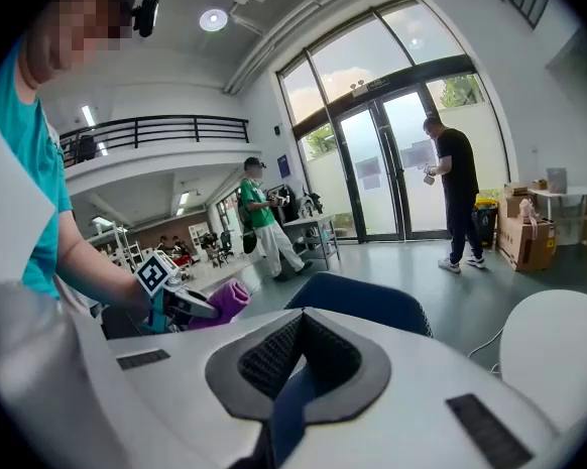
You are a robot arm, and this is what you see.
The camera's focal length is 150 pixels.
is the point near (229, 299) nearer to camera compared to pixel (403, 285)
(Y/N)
Y

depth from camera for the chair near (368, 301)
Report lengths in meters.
Roughly 0.26 meters

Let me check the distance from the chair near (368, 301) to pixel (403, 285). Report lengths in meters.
Roughly 1.45 meters

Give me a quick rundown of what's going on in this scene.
It's a bright, high-ceilinged indoor space seen from just above a white table, with a gripper's dark jaws in the foreground. A person in a teal shirt on the left is using a hand-held device with a purple item at its end. Two other people stand further back, near a table and tall glass doors.

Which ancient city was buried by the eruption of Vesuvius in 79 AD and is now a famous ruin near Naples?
Pompeii was buried by that eruption.

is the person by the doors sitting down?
No, they're standing.

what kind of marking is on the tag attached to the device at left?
A black-and-white square marker pattern

